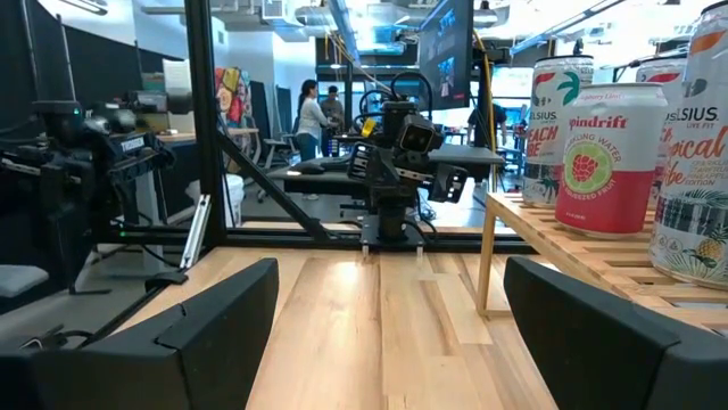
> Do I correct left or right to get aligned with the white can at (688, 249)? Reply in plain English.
Compared with the jaws, the white can at (688, 249) is off to the right.
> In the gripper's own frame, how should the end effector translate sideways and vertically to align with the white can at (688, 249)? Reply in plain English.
In the gripper frame, pointing the fingers straight at the white can at (688, 249) calls for a shift of 18.3 cm right and 4.3 cm down.
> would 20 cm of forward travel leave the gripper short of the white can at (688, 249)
No.
